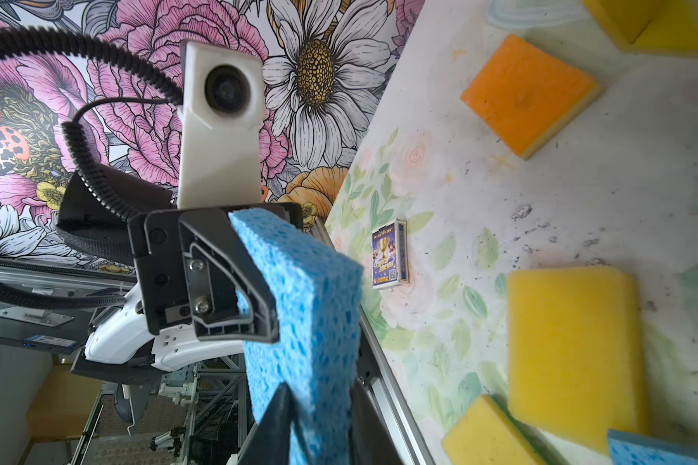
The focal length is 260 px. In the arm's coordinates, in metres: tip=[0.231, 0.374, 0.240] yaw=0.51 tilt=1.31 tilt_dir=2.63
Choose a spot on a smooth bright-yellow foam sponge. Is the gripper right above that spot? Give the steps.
Smooth bright-yellow foam sponge: pixel (577, 388)
Where the gripper would land: (578, 393)
Gap right in the picture ≈ 0.001 m
Gap up in the picture ≈ 0.003 m
Picture right, in the arm's axes = (cos(yaw), sin(yaw)) = (cos(0.51), sin(0.51)) = (0.873, 0.488)
Picture up, in the arm's axes = (-sin(yaw), cos(yaw)) = (-0.488, 0.873)
Move = gap right × picture right + gap up × picture up = 0.001 × (0.873, 0.488) + 0.003 × (-0.488, 0.873) = (-0.001, 0.003) m
New position = tip + move = (0.231, 0.374) + (-0.001, 0.003) = (0.230, 0.377) m
Distance to move = √((-0.001)² + 0.003²) = 0.003 m
Lined up (within 0.02 m)? 0.003 < 0.02, so yes
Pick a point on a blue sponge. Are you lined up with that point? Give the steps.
Blue sponge: pixel (314, 279)
Where the gripper would land: (578, 393)
Gap right in the picture ≈ 0.044 m (as if seen from straight overhead; perspective puts the point's pixel left of the landing spot)
Gap up in the picture ≈ 0.022 m
Picture right, in the arm's axes = (cos(yaw), sin(yaw)) = (cos(0.51), sin(0.51)) = (0.873, 0.488)
Picture up, in the arm's axes = (-sin(yaw), cos(yaw)) = (-0.488, 0.873)
Move = gap right × picture right + gap up × picture up = 0.044 × (0.873, 0.488) + 0.022 × (-0.488, 0.873) = (0.028, 0.041) m
New position = tip + move = (0.231, 0.374) + (0.028, 0.041) = (0.259, 0.415) m
Distance to move = √(0.028² + 0.041²) = 0.050 m
Lined up (within 0.02 m)? 0.050 ≥ 0.02, so no
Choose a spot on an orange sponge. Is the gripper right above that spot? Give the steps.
Orange sponge: pixel (528, 92)
Where the gripper would land: (578, 393)
Gap right in the picture ≈ 0.054 m (as if seen from straight overhead; perspective puts the point's pixel left of the landing spot)
Gap up in the picture ≈ 0.237 m
Picture right, in the arm's axes = (cos(yaw), sin(yaw)) = (cos(0.51), sin(0.51)) = (0.873, 0.488)
Picture up, in the arm's axes = (-sin(yaw), cos(yaw)) = (-0.488, 0.873)
Move = gap right × picture right + gap up × picture up = 0.054 × (0.873, 0.488) + 0.237 × (-0.488, 0.873) = (-0.069, 0.233) m
New position = tip + move = (0.231, 0.374) + (-0.069, 0.233) = (0.162, 0.607) m
Distance to move = √((-0.069)² + 0.233²) = 0.243 m
Lined up (within 0.02 m)? 0.243 ≥ 0.02, so no
